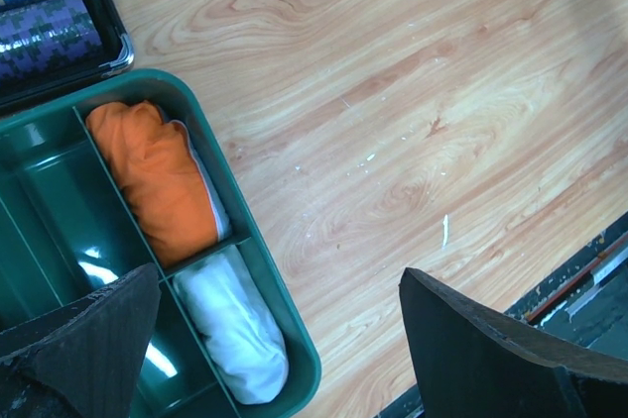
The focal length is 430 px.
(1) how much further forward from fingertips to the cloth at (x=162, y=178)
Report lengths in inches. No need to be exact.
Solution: Estimated 4 in.
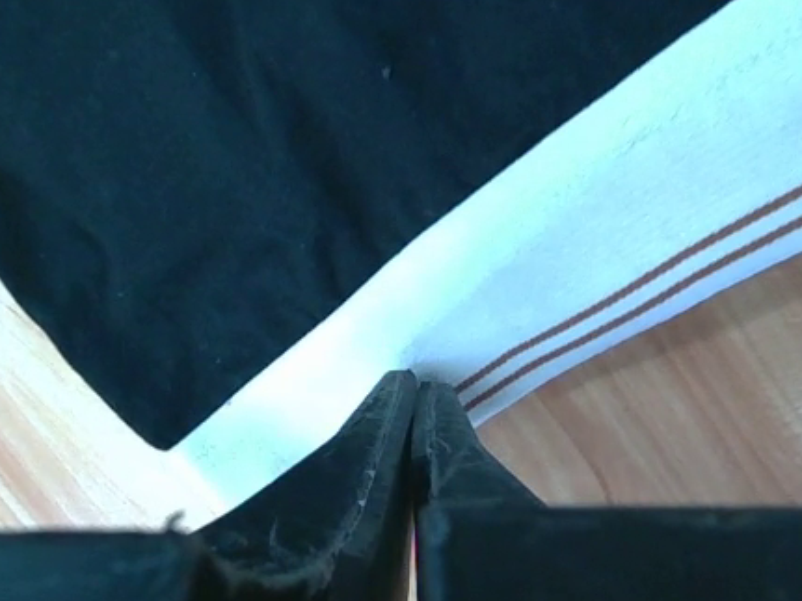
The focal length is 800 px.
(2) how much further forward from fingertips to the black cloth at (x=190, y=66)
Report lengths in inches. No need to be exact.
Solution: Estimated 2 in.
